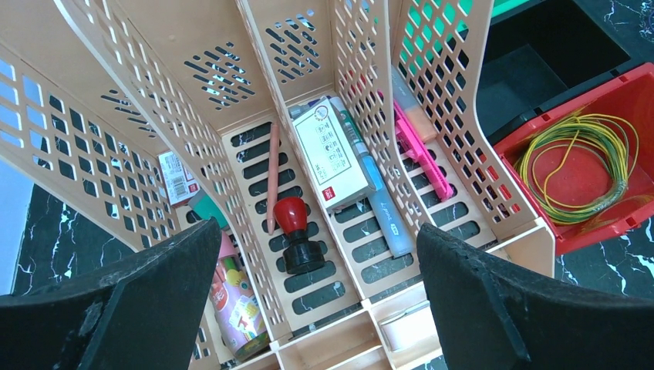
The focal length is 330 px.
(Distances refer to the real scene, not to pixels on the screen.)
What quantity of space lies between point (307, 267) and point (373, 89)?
183 millimetres

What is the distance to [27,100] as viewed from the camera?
0.715ft

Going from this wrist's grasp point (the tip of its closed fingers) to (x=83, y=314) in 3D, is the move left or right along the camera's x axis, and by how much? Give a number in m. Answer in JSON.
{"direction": "left", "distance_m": 0.045}

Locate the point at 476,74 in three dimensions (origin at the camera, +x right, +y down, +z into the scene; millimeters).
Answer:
(127, -93, 270)

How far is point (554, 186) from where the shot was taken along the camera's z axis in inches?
14.41

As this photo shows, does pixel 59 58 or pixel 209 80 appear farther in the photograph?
pixel 209 80

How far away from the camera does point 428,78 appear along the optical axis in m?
0.372

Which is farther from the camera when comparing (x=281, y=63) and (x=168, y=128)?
(x=281, y=63)

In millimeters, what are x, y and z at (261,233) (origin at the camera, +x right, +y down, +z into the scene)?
(-68, 51, 378)

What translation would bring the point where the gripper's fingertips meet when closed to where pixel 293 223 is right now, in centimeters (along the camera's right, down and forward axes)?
(-2.6, 1.9, 20.0)

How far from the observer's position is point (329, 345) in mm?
320

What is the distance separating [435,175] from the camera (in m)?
0.355

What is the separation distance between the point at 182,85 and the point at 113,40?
4.78 inches

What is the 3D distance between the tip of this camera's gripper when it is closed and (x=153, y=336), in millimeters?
76

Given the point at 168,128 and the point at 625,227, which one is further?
the point at 625,227

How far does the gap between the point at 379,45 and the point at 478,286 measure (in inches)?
7.50

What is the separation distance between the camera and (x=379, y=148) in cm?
34.5

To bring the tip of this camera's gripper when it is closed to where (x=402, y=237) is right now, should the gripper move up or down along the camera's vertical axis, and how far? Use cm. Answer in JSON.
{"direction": "down", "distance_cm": 3.3}

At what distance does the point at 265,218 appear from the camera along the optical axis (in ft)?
1.256

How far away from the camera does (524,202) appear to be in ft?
0.917

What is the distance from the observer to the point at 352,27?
277 millimetres

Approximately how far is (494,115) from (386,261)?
8.81 inches

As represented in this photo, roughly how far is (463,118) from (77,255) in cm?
45.6

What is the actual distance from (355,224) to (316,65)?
18.5 centimetres

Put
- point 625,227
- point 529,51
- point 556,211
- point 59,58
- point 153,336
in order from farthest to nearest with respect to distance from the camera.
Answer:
point 529,51 > point 556,211 > point 625,227 > point 59,58 > point 153,336

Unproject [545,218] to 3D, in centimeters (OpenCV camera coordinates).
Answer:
(21.4, 2.9, 31.4)

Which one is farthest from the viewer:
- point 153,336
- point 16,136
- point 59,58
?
point 59,58
